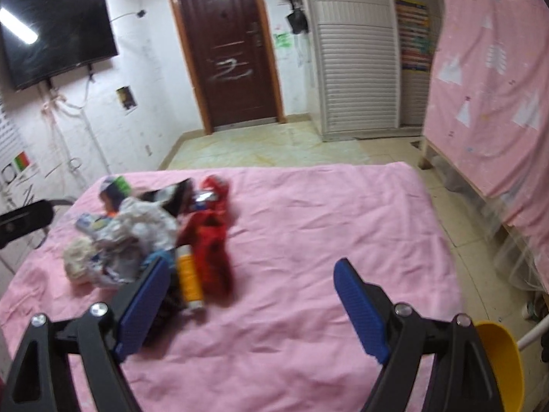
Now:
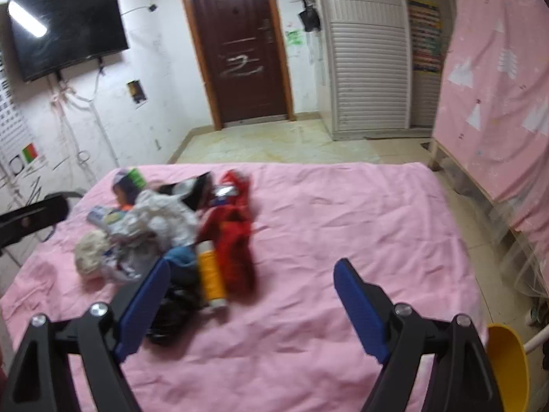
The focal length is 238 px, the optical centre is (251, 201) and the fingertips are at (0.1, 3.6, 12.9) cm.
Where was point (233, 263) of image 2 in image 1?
[210, 266]
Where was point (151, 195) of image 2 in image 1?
[134, 202]
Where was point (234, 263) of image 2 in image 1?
[210, 265]
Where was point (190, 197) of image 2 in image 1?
[171, 203]
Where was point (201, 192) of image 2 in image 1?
[181, 198]
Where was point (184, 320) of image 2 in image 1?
[164, 321]
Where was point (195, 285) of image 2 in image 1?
[175, 287]
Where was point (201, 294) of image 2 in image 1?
[180, 296]
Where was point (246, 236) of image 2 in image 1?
[222, 239]
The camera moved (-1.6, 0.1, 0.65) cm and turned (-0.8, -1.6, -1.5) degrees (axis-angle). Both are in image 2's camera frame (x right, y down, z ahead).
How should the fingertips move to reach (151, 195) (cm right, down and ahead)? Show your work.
In image 1: (134, 202)
Lens distortion: small
Without the rotation = (134, 202) rotated by (0.8, 1.6, 1.5) degrees = (142, 196)
Disparity in x = 142 - 151 = -9 px, too small to triangulate
Estimated depth: about 22.6 cm
Right of the camera: about -10.1 cm
Down from the camera: about -0.6 cm
Offset = (right, down, depth) - fingertips = (-10.1, -0.6, 22.6) - (0.1, 3.6, 12.9) = (-10.2, -4.2, 9.7) cm
Would closing now pinch that exact spot? no
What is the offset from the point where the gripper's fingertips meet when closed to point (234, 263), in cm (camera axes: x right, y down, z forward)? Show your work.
In image 1: (210, 265)
Lens distortion: small
Without the rotation = (210, 265) rotated by (0.8, 1.6, 1.5) degrees = (215, 260)
Disparity in x = 215 - 234 = -19 px
Pixels from centre = 215 - 251 = -36 px
Depth = (focal length * move right - pixels from centre * move ahead) / disparity = (238 * (-1.6) - (-36) * 0.65) / (-19) = (-380.8 - (-23.4)) / (-19) = -357.4 / (-19) = 18.8 cm
Right of the camera = (x - centre x) * depth / focal length = (234 - 251) * 18.8 / 238 = -1.3 cm
Down from the camera = (y - centre y) * depth / focal length = (263 - 201) * 18.8 / 238 = 4.9 cm
Offset = (right, down, depth) - fingertips = (-1.3, 4.9, 18.8) - (0.1, 3.6, 12.9) = (-1.4, 1.3, 5.9) cm
Would closing now pinch that exact spot? no
